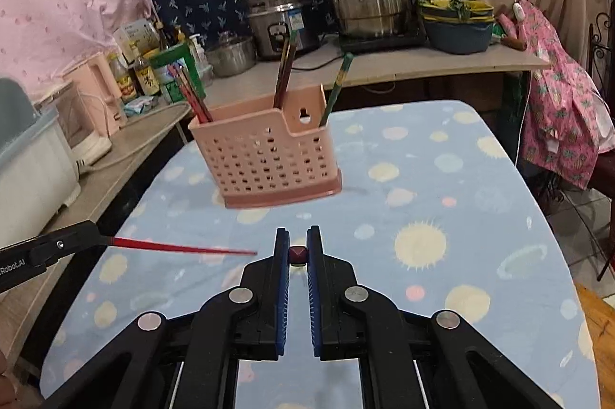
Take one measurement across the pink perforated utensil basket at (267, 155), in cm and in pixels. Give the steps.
Real size ≈ 15.8 cm
Edge pixels: (254, 99), (276, 205)
Size in the image = sqrt((276 - 254)^2 + (205 - 99)^2) = 108 px
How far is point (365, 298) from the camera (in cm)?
7.4
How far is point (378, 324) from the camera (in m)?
0.064
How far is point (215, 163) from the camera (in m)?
0.411
